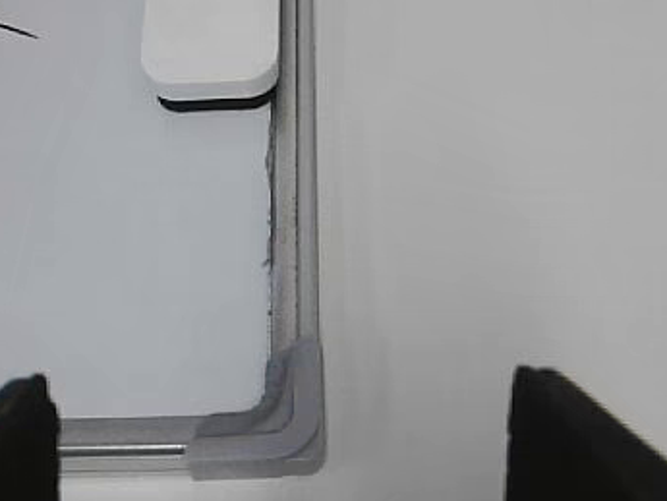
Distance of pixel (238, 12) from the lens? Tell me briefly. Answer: Somewhere near 41.2 cm.
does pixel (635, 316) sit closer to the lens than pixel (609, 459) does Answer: No
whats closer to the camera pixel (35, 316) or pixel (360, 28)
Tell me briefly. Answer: pixel (35, 316)
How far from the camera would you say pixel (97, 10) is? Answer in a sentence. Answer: It's about 43.7 cm away.
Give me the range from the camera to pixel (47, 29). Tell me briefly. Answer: Depth: 43.0 cm.
